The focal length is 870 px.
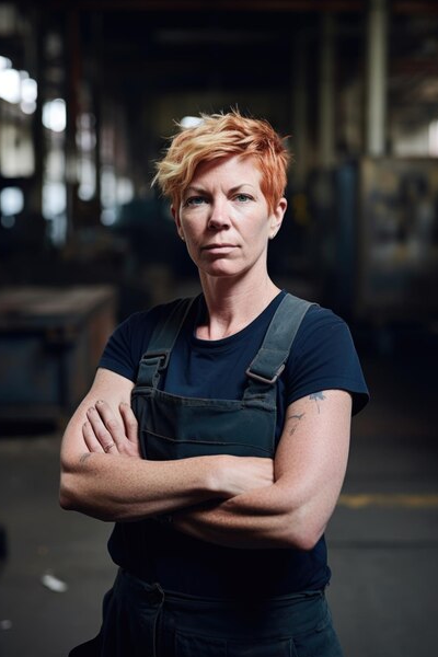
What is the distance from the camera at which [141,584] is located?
1.92m

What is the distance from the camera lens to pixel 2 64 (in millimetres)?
17729

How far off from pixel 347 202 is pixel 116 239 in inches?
295

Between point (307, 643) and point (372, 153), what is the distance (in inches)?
442

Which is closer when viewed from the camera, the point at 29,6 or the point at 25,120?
the point at 29,6

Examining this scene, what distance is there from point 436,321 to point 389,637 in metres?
7.49

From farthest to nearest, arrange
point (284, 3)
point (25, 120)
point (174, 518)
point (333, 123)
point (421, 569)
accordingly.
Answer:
point (25, 120), point (333, 123), point (284, 3), point (421, 569), point (174, 518)

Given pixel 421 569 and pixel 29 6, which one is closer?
pixel 421 569

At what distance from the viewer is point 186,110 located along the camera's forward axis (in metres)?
26.6

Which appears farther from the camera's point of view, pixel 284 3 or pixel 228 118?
pixel 284 3

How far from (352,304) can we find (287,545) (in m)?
9.24

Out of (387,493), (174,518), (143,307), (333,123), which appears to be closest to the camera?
(174,518)

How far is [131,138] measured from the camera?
97.7 ft

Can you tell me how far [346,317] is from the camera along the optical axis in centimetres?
1134

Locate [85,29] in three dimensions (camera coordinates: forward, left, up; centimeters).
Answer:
(1949, 298, 671)

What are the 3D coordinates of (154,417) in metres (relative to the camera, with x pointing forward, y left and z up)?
(1.94, 0.14, -0.20)

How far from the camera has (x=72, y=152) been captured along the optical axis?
14293 millimetres

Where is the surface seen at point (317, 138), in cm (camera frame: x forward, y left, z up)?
(2097, -236, 458)

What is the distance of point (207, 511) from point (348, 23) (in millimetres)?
19521

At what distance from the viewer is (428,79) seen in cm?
2508

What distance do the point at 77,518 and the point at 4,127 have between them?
16.7 metres

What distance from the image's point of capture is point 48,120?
25.2 metres

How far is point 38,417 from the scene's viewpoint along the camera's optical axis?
22.7ft
